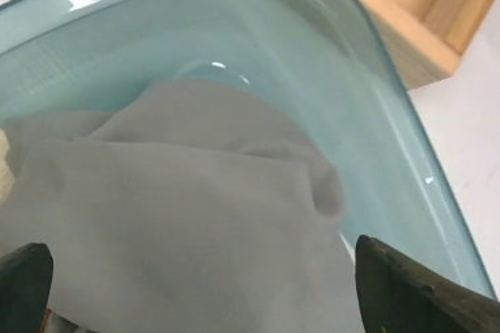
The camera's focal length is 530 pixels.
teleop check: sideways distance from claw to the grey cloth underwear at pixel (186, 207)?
Left by 0.9 cm
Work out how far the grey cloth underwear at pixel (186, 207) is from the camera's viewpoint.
Roughly 22.4 cm
